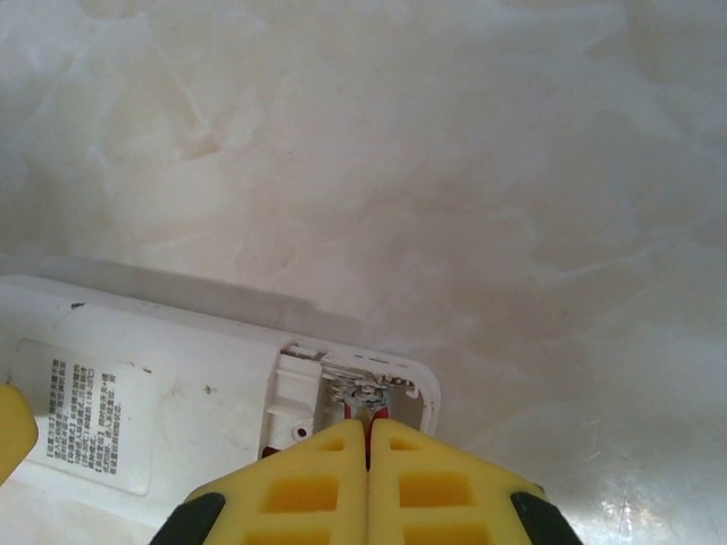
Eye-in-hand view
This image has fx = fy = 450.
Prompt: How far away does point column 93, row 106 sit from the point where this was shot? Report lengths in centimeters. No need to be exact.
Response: 12 centimeters.

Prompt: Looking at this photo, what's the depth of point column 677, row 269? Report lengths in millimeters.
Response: 89 millimeters.

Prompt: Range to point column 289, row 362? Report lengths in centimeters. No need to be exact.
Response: 10 centimeters.

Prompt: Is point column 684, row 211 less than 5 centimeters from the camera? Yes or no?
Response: No.

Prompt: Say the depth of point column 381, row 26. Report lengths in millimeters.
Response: 101 millimeters.

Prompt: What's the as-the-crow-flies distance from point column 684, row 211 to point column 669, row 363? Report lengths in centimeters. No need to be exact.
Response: 3 centimeters.

